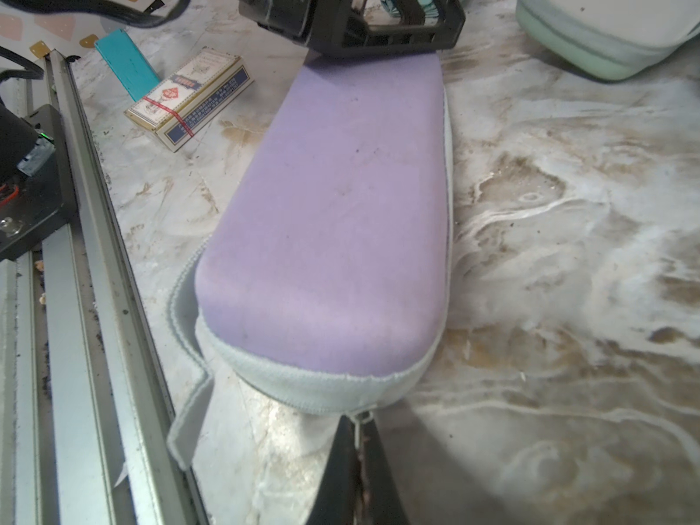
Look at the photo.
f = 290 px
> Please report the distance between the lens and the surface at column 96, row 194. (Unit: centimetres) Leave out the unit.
23.4
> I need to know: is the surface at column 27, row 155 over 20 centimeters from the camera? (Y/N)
Y.
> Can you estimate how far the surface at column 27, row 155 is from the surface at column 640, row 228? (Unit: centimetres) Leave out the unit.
40.5
